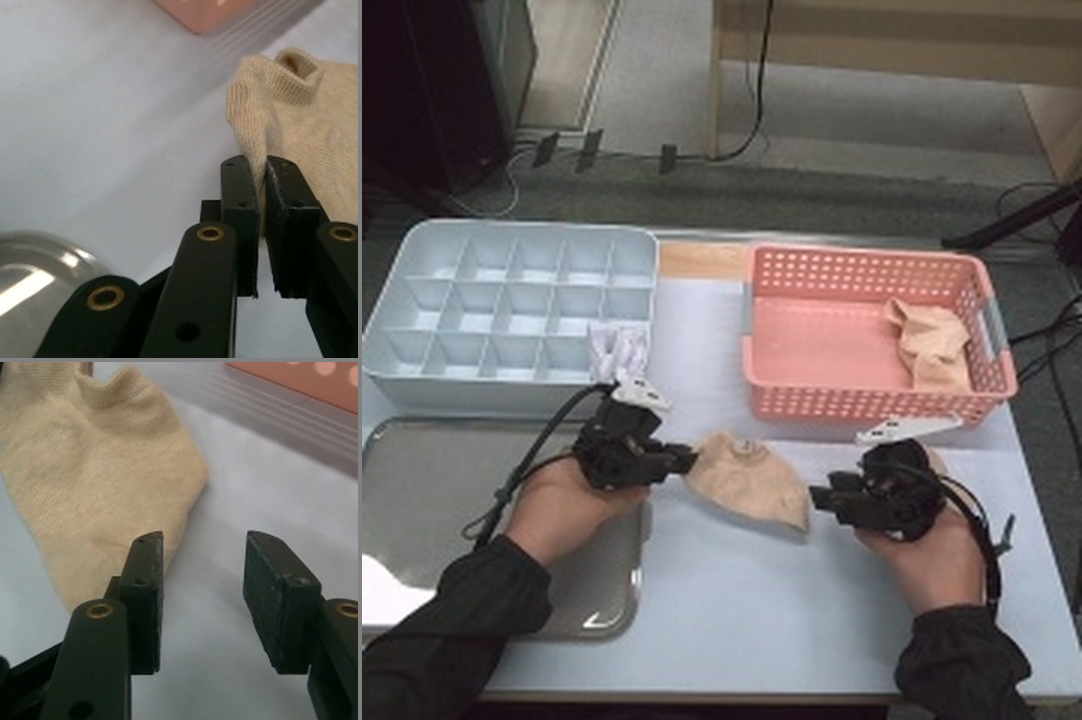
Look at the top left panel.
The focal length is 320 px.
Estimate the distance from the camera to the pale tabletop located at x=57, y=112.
That's 6.0 inches.
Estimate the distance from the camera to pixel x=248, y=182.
That's 3.5 inches.
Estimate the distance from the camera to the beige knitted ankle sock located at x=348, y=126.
That's 6.1 inches.
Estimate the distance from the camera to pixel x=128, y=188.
That's 5.6 inches.
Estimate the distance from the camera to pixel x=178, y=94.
That's 6.4 inches.
